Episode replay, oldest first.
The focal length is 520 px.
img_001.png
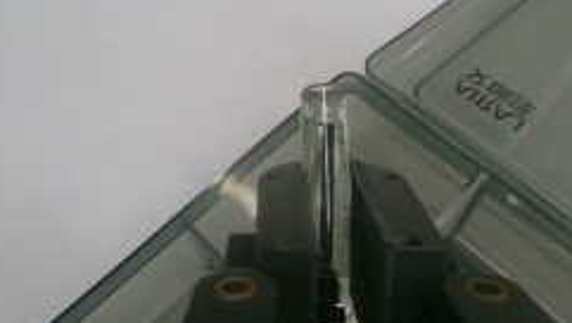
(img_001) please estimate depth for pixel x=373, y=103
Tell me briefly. The range from the camera to pixel x=373, y=103 is 16.6 cm.
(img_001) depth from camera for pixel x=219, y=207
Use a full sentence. The distance from the camera to pixel x=219, y=207 comes out to 17.7 cm.
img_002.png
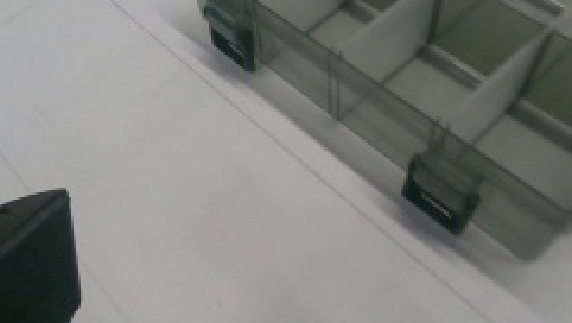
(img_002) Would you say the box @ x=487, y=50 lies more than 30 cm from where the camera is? nope
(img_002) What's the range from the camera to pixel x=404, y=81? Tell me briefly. The camera is separated from pixel x=404, y=81 by 23.5 cm.
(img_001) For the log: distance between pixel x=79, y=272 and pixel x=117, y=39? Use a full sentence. Pixel x=117, y=39 lies at a distance from pixel x=79, y=272 of about 10.0 cm.
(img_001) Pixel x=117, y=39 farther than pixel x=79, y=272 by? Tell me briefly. The range offset of pixel x=117, y=39 beyond pixel x=79, y=272 is 4.8 cm.
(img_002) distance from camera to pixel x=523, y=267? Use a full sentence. The distance from the camera to pixel x=523, y=267 comes out to 18.6 cm.
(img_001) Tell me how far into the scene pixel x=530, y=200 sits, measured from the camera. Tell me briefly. The range from the camera to pixel x=530, y=200 is 16.9 cm.
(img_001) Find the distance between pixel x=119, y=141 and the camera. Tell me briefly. Pixel x=119, y=141 sits 19.3 cm from the camera.
